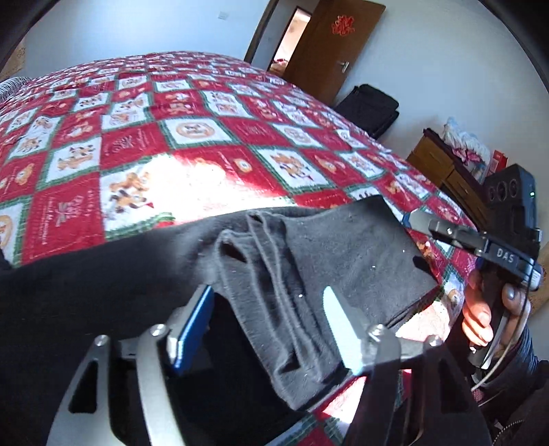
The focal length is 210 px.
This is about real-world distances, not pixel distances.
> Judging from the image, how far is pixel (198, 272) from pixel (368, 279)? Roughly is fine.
Roughly 14 cm.
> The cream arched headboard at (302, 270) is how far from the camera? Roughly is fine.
I can't find the cream arched headboard in this picture.
